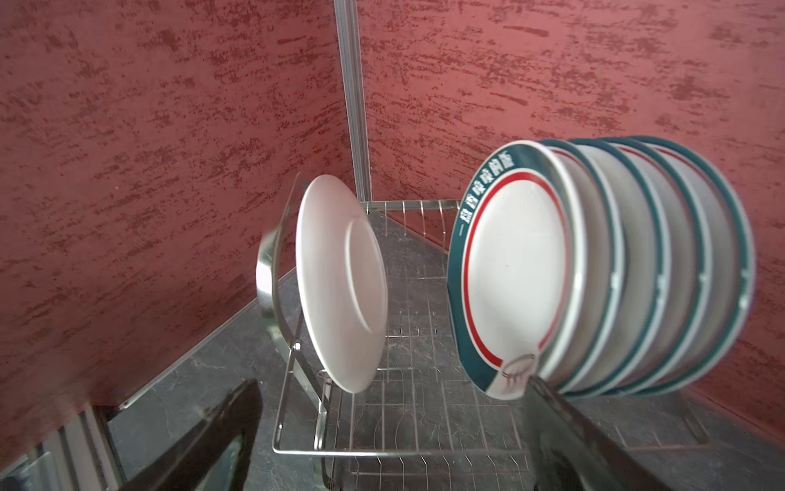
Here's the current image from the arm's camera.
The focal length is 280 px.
Which way should the end effector shift to line up with the plate near (x=342, y=278), left or right?
left
How far in the gripper's pointing direction does the plate near (x=342, y=278) lie beyond the fingertips in metres?
0.106
